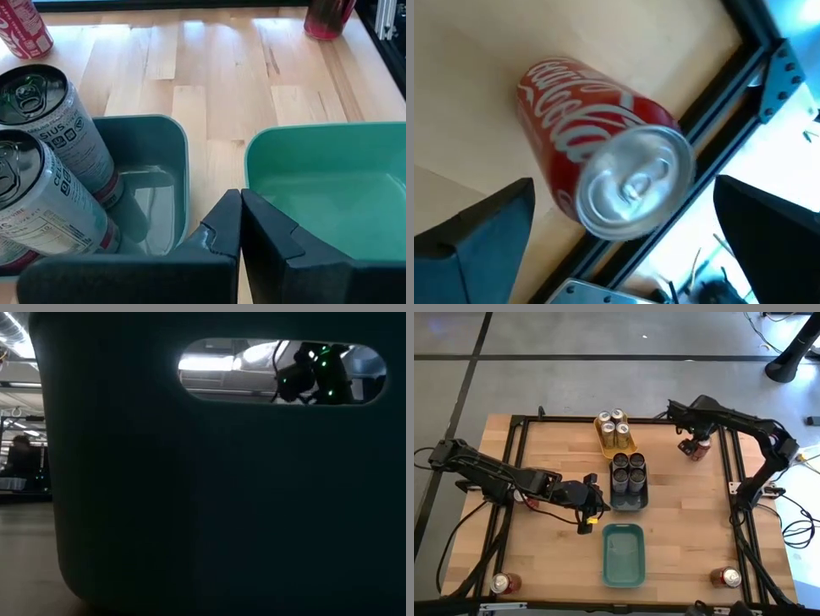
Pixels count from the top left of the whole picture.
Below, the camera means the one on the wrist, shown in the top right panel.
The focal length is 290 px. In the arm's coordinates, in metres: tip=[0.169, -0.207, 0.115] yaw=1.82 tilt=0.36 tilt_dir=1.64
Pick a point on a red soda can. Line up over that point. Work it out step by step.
Red soda can: pixel (600, 172)
Spot straight below the gripper: (621, 187)
Error right in the image: about -0.009 m
Error up in the image: about 0.009 m
Image right, in the arm's axes = (cos(yaw), sin(yaw)) = (cos(1.82), sin(1.82)) = (-0.247, 0.969)
Image up, in the arm's axes = (-sin(yaw), cos(yaw)) = (-0.969, -0.247)
Move = error right * image right + error up * image up = -0.009 * (-0.247, 0.969) + 0.009 * (-0.969, -0.247) = (-0.006, -0.011) m
Target = tip + move = (0.169, -0.207) + (-0.006, -0.011) = (0.163, -0.218) m
Distance to move = sqrt((-0.006)^2 + (-0.011)^2) = 0.013 m
Lined up before moving (within 0.02 m)? 0.013 < 0.02, so yes
